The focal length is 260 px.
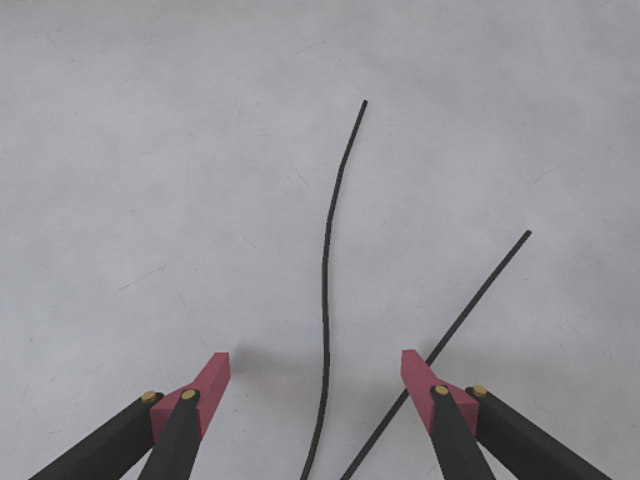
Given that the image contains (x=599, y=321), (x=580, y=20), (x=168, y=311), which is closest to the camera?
(x=168, y=311)

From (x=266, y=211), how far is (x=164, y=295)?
0.238ft

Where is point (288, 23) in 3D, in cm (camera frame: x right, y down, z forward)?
(-2.3, -15.8, 19.3)

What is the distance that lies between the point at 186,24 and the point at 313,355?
23.5cm

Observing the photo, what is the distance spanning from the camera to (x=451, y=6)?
0.692 ft

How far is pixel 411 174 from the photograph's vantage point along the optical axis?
17.4 cm

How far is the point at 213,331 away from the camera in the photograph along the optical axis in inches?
5.59

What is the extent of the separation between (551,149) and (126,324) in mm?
293

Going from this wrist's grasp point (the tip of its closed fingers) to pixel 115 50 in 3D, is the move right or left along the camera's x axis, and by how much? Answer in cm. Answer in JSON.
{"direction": "left", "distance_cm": 13.3}

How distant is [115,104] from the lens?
0.546 feet

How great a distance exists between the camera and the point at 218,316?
14.4 cm

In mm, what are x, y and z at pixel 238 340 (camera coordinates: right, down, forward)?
(-44, 54, 142)

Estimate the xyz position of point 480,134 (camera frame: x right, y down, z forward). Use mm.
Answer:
(113, -74, 186)

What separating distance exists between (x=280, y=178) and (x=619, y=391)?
0.237m

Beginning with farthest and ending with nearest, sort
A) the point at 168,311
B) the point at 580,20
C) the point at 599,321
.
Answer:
1. the point at 580,20
2. the point at 599,321
3. the point at 168,311

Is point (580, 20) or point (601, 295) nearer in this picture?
point (601, 295)

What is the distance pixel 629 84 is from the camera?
0.687 ft

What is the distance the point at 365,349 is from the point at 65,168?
203 mm

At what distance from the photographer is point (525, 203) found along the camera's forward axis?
17.7 centimetres

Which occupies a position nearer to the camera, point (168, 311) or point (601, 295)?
point (168, 311)

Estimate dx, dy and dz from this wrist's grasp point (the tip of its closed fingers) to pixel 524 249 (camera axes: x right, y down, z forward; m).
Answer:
(0.133, -0.057, 0.035)

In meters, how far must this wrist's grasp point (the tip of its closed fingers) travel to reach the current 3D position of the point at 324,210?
0.086

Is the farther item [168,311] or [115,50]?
[115,50]

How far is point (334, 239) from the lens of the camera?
0.160 metres

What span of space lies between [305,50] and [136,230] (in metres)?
0.165

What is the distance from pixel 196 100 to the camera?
172 mm
